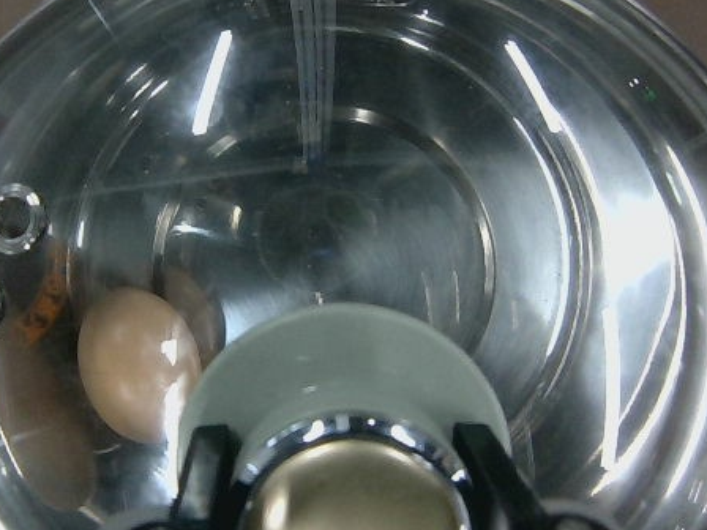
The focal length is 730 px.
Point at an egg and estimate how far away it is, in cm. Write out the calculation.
Position in the image: (141, 366)
Endpoints: (109, 423), (161, 298)
Size in pixels = √((161 − 109)² + (423 − 298)²) = 135 px
Actual size ≈ 4.6 cm
Distance from the camera = focal length × actual size ÷ size in pixels = 730 × 4.6 ÷ 135 = 24.9 cm
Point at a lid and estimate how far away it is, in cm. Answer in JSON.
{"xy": [288, 106], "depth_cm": 26.2}
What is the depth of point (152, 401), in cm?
25.1
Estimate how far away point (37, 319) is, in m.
0.230
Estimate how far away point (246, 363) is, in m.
0.154
